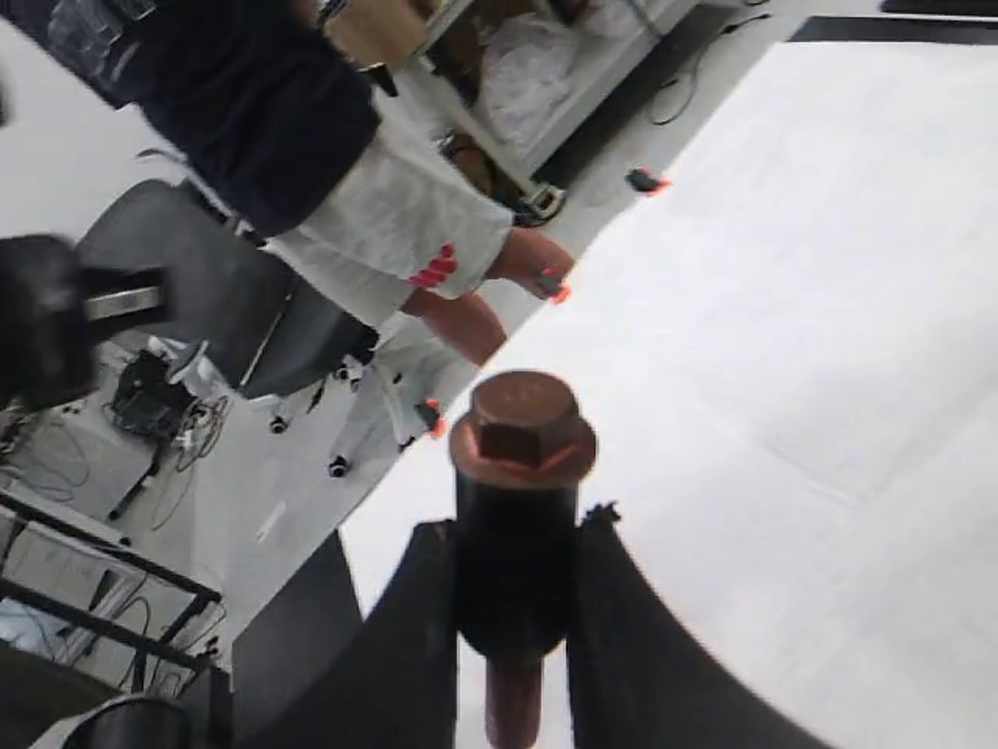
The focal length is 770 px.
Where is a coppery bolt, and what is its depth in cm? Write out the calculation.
Position in the image: (524, 412)
Endpoints: (471, 419), (580, 419)
Size in the image = 580 − 471 = 109 px
Real size ≈ 1.4 cm
Distance from the camera = focal length × real size / size in the image = 770 × 1.4 / 109 = 9.9 cm
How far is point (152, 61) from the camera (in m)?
0.880
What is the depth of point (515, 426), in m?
0.095
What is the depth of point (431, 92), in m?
2.492
